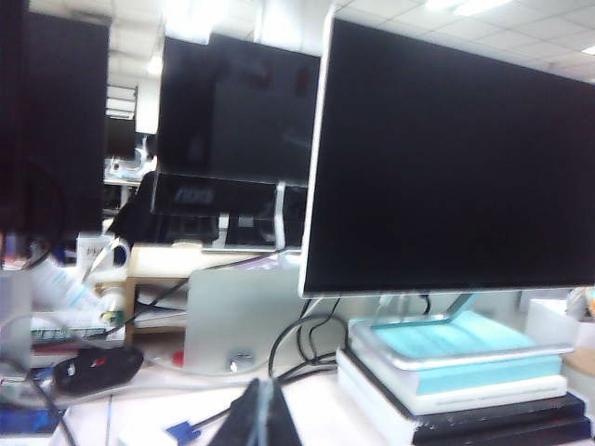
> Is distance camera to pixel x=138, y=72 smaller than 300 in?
yes
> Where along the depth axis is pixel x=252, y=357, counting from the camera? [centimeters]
Somewhere near 66.1 cm.
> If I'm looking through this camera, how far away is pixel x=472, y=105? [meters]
Its depth is about 0.549 m.
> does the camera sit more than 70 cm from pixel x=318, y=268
no
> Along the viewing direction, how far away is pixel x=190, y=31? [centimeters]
It's about 68.0 cm away.
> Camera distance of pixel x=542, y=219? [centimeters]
Roughly 63.5 cm from the viewpoint.
